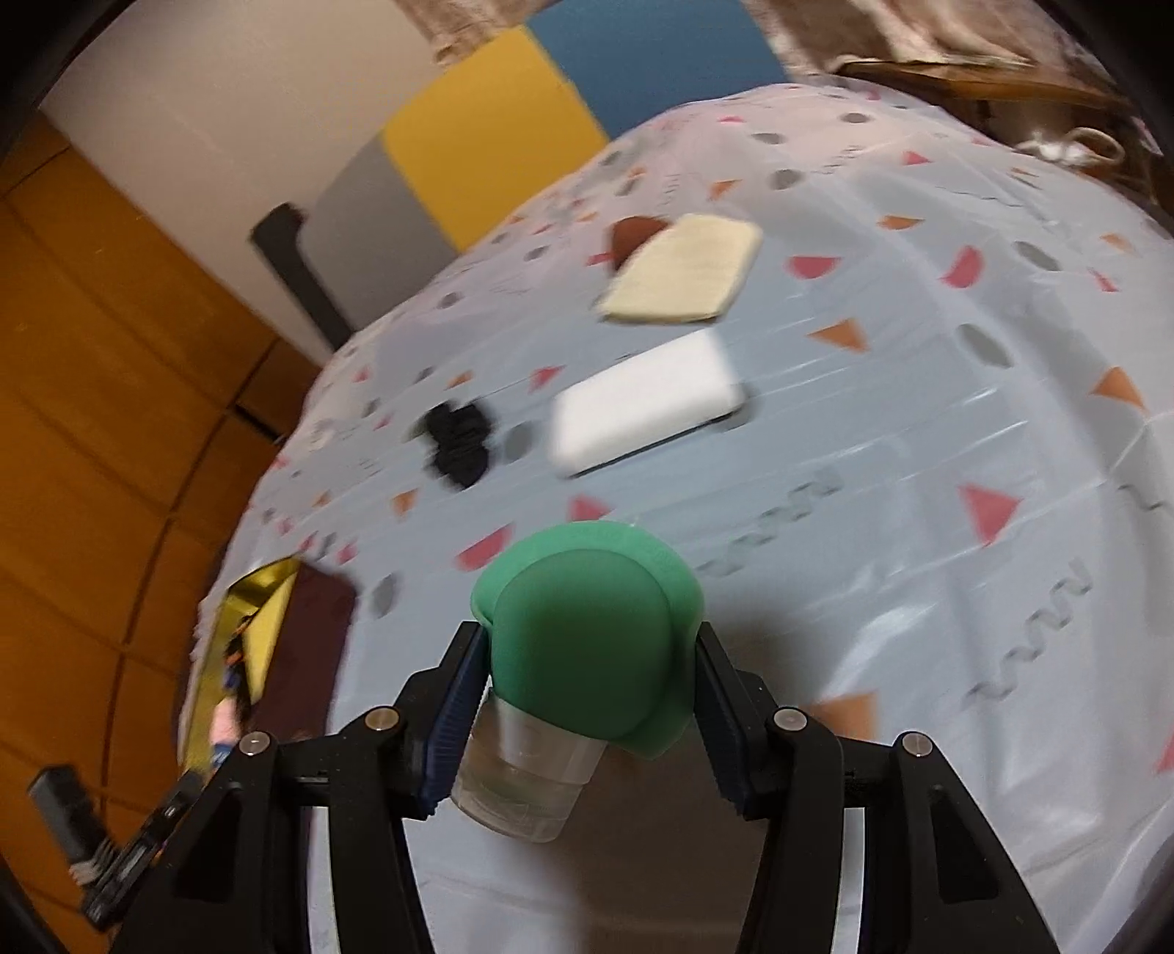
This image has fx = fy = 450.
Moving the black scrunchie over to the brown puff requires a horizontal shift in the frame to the right.
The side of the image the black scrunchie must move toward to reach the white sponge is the right.
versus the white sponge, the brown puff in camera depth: farther
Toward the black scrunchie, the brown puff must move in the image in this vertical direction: down.
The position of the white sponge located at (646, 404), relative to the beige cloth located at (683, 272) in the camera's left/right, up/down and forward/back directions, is 36 millimeters left, 106 millimeters down and 51 millimeters back.
